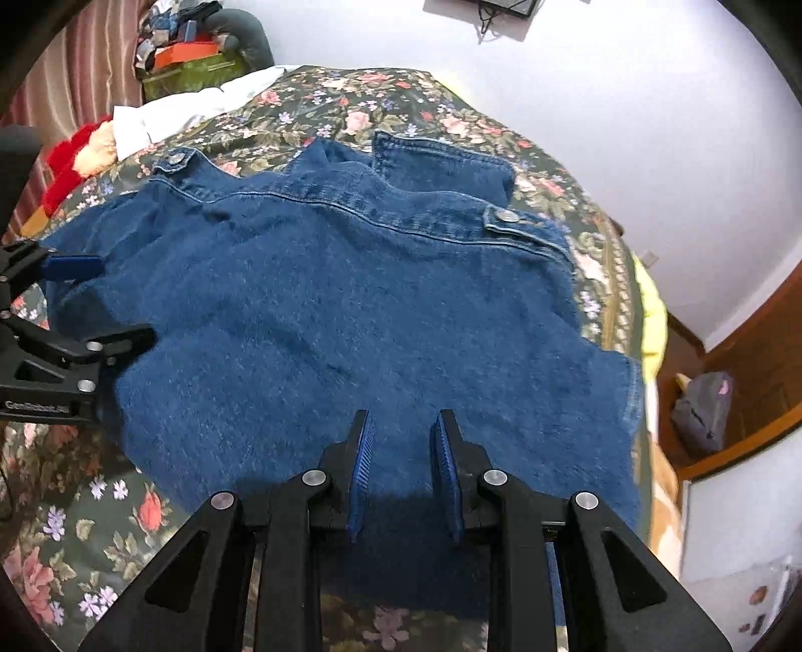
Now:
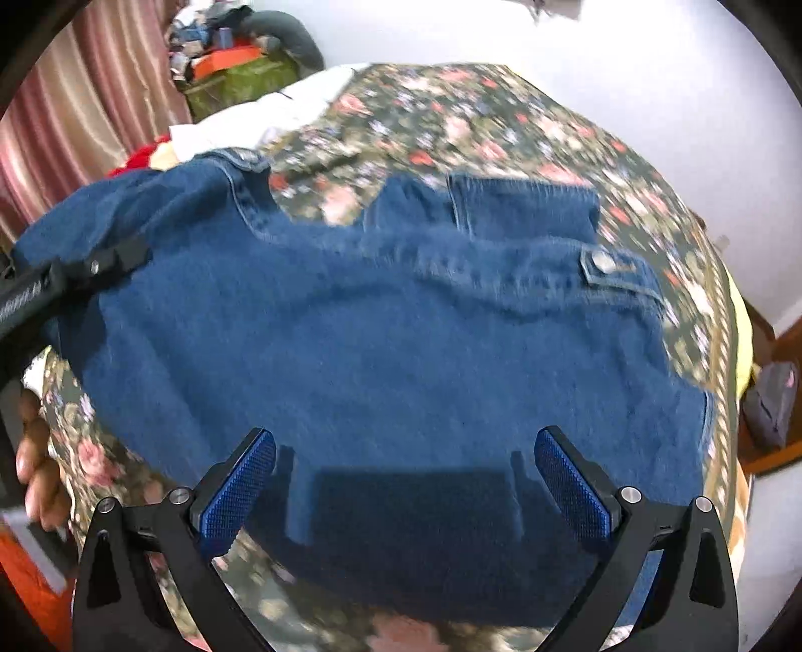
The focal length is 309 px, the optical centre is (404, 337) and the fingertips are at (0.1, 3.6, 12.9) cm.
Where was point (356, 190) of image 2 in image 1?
[240, 165]
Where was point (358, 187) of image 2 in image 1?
[242, 162]
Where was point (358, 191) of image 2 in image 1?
[241, 165]
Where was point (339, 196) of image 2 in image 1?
[229, 169]
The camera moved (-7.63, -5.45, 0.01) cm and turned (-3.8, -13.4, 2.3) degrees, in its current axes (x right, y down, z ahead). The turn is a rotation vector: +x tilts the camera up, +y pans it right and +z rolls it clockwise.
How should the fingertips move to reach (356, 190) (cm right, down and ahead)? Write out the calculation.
Match in image 1: (240, 165)
Lens distortion: too large to triangulate
Estimated depth ≈ 29.4 cm
Right of the camera ≈ -5.0 cm
Down from the camera ≈ -15.4 cm
From the fingertips = (right, down, depth) − fingertips = (-5.0, -15.4, 29.4) − (0.1, 3.6, 12.9) = (-5.1, -19.0, 16.5) cm
Between the fingers? no
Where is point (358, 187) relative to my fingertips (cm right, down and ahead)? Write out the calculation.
Match in image 1: (242, 162)
Lens distortion: too large to triangulate
Estimated depth ≈ 29.6 cm
Right of the camera ≈ -4.8 cm
Down from the camera ≈ -15.8 cm
From the fingertips = (right, down, depth) − fingertips = (-4.8, -15.8, 29.6) − (0.1, 3.6, 12.9) = (-4.9, -19.4, 16.7) cm
Between the fingers? no
